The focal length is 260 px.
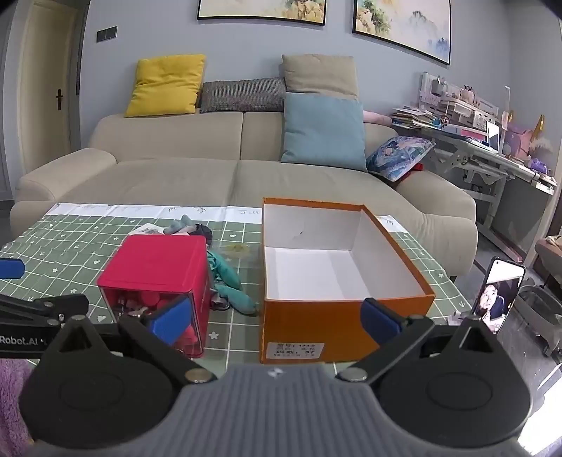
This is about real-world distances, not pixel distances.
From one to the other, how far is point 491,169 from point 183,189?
1577 millimetres

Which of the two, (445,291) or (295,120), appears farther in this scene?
(295,120)

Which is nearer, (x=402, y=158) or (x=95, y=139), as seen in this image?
(x=402, y=158)

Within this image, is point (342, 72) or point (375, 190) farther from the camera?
point (342, 72)

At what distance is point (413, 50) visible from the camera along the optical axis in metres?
1.266

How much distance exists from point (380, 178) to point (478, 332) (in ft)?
4.283

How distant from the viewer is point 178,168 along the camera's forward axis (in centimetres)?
106.2

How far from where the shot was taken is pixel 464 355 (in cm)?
5.4

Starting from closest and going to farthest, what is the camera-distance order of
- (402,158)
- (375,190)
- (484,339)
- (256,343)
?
(484,339), (256,343), (375,190), (402,158)

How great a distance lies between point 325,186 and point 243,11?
4.012 feet

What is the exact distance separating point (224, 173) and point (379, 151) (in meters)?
0.800

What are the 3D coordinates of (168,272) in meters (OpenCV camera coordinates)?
(-0.121, 0.040, 0.272)

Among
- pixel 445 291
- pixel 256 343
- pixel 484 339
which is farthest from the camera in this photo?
pixel 445 291

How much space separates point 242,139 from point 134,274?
3.968 ft

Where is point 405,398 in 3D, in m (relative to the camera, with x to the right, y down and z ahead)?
(0.028, 0.035, 0.045)

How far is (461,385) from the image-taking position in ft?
0.143

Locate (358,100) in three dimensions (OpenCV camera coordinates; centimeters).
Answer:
(48.9, -82.4, 138.4)

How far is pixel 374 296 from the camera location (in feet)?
1.445

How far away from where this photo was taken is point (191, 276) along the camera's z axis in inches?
10.74

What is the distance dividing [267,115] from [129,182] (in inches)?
31.91

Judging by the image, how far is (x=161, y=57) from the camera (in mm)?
1194

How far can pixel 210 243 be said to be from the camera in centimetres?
55.1

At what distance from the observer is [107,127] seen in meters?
1.228
